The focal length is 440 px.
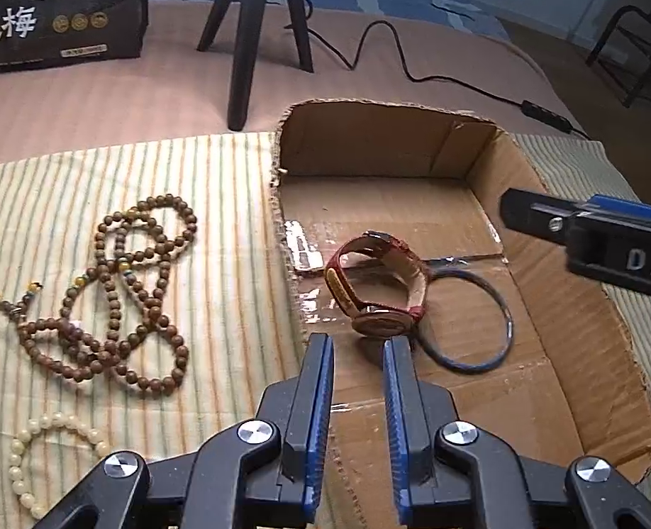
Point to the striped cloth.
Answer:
[2,500]

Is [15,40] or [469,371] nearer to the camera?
[469,371]

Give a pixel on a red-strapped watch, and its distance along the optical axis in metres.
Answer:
(381, 284), 0.259 metres

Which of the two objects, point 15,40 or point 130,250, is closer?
point 130,250

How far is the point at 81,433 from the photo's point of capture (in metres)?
0.178

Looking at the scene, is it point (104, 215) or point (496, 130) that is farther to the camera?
point (496, 130)

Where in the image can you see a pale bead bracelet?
[55, 461]

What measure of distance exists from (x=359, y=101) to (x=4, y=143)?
0.276 m

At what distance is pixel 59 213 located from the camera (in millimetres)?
244

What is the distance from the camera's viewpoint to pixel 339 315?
0.797 feet

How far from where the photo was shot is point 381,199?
29.7 centimetres

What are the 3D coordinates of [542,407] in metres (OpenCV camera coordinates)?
(0.128, 0.088, 0.230)

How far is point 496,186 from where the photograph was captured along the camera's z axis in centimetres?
29.9

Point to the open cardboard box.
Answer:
(591,301)

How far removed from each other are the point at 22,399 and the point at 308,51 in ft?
1.206

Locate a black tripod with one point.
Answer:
(257, 3)

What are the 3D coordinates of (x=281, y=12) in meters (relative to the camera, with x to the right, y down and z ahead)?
(-0.056, -0.297, 0.455)

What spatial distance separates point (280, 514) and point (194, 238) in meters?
0.211

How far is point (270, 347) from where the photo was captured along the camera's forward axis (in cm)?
22.8

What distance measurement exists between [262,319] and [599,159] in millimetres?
417

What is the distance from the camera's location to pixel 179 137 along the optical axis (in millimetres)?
306

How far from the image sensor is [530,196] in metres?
0.163

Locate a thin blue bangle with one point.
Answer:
(474, 319)
